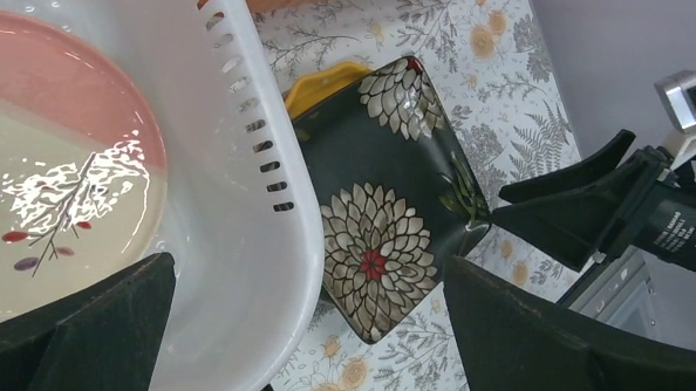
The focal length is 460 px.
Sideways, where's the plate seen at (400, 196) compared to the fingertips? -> Estimate: 3.2 inches right.
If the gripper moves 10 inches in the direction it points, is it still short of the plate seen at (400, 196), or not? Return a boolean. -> false
